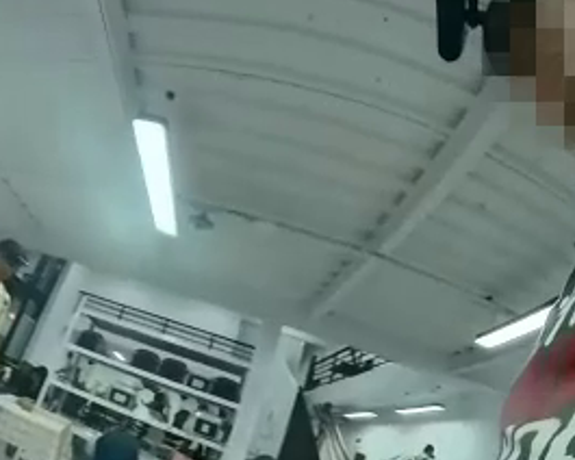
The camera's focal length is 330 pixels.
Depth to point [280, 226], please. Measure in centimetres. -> 292.7 centimetres.
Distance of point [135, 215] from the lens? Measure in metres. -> 3.240 metres.
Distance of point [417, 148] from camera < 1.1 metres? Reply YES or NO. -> NO.
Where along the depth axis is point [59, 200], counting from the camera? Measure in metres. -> 3.158 metres.
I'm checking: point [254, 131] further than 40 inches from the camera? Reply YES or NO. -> YES.
